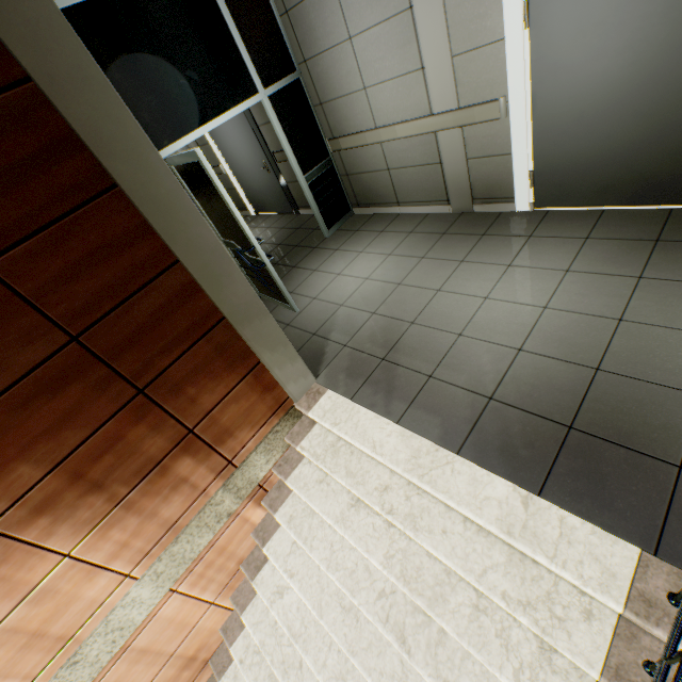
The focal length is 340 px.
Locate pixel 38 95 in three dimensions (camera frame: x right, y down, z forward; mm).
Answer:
(-1410, -1147, 1592)

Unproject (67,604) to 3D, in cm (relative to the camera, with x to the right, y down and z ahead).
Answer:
(-179, 173, 224)

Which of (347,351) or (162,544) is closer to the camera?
(162,544)

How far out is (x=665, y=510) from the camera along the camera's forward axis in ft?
5.51

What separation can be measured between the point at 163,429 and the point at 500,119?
13.6 ft

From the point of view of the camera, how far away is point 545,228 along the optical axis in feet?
11.6

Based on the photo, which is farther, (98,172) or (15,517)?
(15,517)

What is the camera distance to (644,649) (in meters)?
1.52

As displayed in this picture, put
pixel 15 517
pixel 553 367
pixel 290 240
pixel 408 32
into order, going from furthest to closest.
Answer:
pixel 290 240, pixel 408 32, pixel 553 367, pixel 15 517

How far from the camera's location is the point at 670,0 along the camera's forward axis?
2.28 meters

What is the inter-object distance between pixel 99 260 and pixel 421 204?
159 inches

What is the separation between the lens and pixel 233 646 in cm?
309

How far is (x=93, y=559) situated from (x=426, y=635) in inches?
87.4

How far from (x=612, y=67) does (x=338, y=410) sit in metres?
3.49

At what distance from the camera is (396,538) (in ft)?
7.80

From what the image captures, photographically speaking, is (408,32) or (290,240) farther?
(290,240)

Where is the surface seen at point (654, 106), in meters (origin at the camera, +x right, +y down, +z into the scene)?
(2.46, -1.84, 2.67)

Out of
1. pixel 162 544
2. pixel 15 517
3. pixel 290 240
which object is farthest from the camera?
pixel 290 240

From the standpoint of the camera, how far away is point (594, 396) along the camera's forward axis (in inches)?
86.1

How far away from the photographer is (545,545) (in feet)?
5.80

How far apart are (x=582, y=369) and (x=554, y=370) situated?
163 mm

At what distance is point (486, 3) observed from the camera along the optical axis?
2.88 metres

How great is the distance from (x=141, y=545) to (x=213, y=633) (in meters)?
1.47
